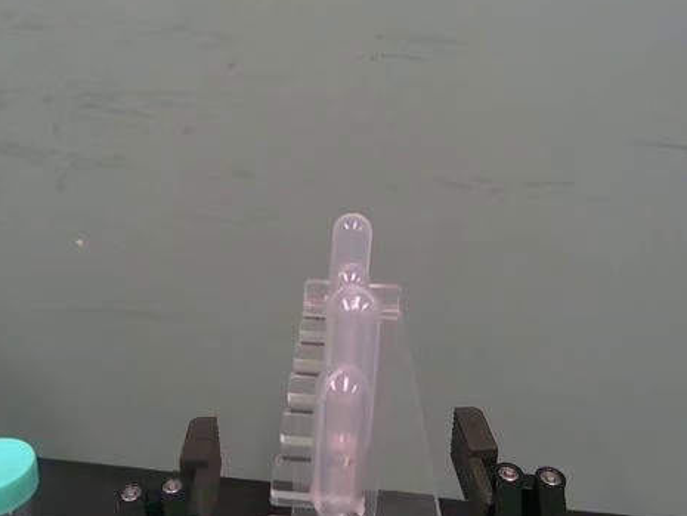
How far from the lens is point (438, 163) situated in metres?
0.600

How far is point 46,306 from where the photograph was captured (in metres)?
0.682

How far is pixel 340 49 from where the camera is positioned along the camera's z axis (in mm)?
559

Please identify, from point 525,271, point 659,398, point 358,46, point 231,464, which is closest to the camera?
point 358,46

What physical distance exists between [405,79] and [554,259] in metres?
0.252

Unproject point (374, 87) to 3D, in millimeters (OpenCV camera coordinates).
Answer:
(30, -169, 572)

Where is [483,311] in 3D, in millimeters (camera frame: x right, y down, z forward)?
(157, 59, 666)

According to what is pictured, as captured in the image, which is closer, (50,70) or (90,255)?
(50,70)

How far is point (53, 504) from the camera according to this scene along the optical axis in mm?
375

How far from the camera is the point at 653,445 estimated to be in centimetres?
73.2

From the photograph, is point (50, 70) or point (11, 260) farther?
point (11, 260)

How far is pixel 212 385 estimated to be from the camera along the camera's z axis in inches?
28.37

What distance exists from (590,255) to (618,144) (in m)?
0.120

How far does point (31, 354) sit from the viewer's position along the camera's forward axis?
70.8 cm

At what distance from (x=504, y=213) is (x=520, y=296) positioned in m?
0.100

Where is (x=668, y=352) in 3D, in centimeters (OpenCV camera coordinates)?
(36.6, 10.6, 67.9)

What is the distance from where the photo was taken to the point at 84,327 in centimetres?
69.2

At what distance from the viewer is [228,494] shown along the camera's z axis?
391 millimetres

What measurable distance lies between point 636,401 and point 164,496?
0.704m

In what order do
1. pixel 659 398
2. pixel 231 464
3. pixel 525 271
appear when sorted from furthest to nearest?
1. pixel 231 464
2. pixel 659 398
3. pixel 525 271

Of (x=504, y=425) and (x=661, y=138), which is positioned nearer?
(x=661, y=138)

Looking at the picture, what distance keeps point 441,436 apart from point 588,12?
0.506 metres

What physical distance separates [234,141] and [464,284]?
29.5 centimetres
